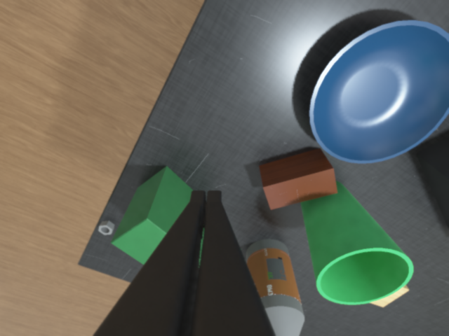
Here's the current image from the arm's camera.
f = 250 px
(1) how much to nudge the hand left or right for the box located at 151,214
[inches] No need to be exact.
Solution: left by 2
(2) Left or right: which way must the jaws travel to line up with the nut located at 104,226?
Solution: left
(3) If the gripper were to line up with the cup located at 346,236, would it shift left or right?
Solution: right
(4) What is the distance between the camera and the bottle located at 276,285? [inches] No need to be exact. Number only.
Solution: 11
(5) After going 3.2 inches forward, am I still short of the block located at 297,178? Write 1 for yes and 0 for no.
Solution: 1
